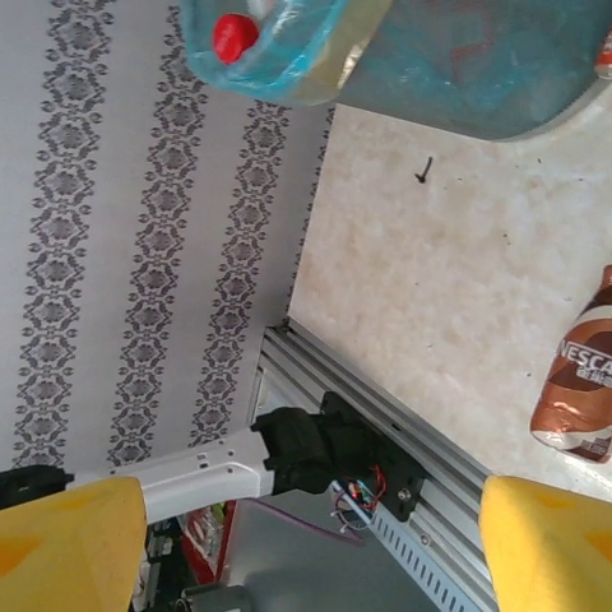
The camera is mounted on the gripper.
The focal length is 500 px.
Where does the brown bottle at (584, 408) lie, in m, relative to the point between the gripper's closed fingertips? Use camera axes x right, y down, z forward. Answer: [0.188, 0.031, 0.247]
